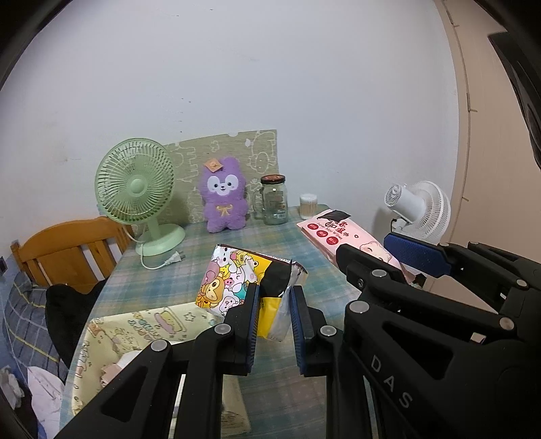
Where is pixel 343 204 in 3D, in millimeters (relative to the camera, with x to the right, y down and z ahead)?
(282, -128, 795)

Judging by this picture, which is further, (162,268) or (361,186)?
(361,186)

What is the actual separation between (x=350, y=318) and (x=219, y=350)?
48 mm

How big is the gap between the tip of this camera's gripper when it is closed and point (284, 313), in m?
0.020

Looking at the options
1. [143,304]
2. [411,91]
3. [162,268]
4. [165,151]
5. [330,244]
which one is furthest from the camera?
[411,91]

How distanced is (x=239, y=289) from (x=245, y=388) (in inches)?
7.48

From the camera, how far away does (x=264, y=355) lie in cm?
26.9

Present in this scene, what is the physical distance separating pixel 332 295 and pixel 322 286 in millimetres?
29

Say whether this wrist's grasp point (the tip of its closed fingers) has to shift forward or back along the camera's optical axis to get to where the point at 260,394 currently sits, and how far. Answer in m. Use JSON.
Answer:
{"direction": "forward", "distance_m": 0.082}

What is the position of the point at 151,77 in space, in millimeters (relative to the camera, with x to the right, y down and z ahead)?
(-378, -494, 423)

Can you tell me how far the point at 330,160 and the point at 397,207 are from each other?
0.301 metres

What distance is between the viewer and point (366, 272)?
10.0 centimetres

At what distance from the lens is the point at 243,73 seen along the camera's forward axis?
0.495 m

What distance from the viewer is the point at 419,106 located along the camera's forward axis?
0.646m

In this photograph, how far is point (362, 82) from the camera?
1.870 feet

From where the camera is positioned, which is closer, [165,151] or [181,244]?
[165,151]

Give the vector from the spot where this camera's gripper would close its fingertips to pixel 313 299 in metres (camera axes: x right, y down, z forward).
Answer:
(0.073, 0.080, 0.231)

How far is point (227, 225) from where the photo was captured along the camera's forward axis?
0.611 metres

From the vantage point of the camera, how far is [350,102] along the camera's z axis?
60.7 centimetres

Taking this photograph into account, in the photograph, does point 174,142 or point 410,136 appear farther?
point 410,136

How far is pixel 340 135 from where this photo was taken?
662 mm

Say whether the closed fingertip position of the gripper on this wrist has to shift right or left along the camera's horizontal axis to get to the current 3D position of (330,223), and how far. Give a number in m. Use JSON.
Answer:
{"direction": "right", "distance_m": 0.046}

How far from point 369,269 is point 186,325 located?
0.233 m

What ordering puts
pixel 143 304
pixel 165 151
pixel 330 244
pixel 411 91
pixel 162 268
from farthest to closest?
1. pixel 411 91
2. pixel 162 268
3. pixel 165 151
4. pixel 143 304
5. pixel 330 244

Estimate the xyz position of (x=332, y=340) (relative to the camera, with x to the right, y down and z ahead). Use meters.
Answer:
(0.022, 0.038, 0.067)

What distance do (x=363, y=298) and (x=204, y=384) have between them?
6.8 cm

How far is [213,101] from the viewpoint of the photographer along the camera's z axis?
522mm
